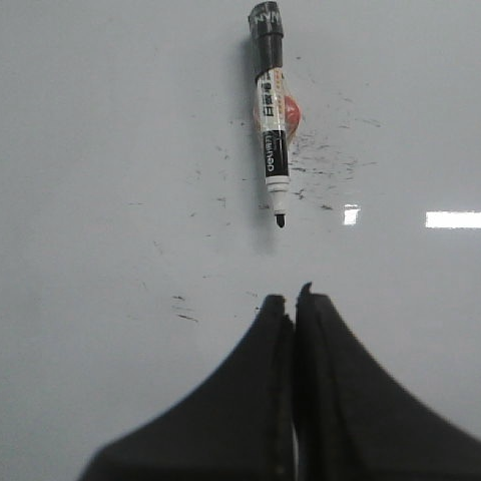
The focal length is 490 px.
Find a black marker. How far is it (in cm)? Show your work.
Position in the image: (266, 29)
Edges: (259, 115), (285, 113)
Span in the image = sqrt((285 - 259)^2 + (115 - 113)^2) = 26 px
Real span: about 1.6 cm
Depth = focal length * real span / span in the image = 490 * 1.6 / 26 = 30.2 cm
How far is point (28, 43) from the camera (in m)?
0.325
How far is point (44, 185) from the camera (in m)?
0.320
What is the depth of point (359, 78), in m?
0.323
